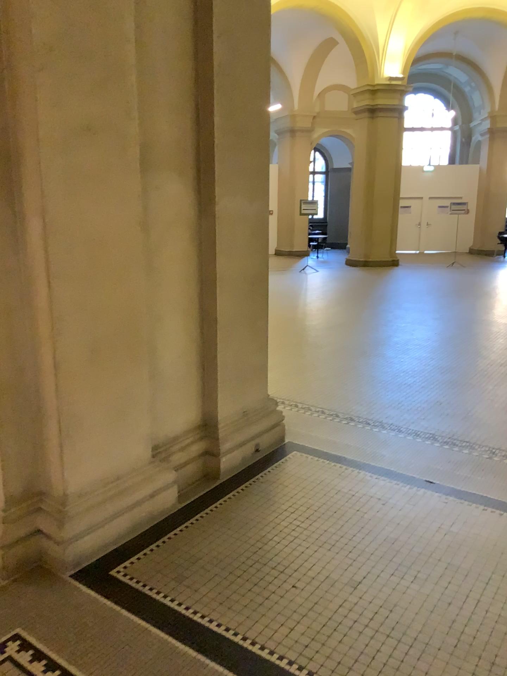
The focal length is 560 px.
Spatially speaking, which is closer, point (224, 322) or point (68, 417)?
point (68, 417)

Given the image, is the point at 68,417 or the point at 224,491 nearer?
the point at 68,417

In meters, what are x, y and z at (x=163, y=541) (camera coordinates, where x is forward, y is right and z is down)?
(2.70, -0.43, 1.01)

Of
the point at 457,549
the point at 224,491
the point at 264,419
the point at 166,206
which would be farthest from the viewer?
the point at 264,419

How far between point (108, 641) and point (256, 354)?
1.97 m

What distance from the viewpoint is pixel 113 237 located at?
258 centimetres

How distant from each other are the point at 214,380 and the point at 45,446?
1.09 m

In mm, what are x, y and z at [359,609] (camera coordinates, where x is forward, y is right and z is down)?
(2230, 424, 1110)

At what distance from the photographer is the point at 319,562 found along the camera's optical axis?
8.29 feet

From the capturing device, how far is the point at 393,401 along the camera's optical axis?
461cm

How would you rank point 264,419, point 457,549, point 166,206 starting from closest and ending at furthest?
point 457,549 < point 166,206 < point 264,419

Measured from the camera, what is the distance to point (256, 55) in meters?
3.25

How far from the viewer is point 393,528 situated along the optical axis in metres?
2.80

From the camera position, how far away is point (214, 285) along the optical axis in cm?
320

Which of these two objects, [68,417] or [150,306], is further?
[150,306]

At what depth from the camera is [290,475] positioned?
3.37 metres

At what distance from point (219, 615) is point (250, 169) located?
7.83 ft

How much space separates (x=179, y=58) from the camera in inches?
113

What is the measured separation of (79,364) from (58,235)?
0.58 m

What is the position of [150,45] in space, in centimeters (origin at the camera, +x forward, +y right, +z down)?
(263, -48, -134)

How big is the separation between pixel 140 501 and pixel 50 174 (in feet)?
5.28

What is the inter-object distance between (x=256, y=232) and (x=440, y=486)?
6.07 ft

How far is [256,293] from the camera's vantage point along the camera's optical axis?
357 centimetres
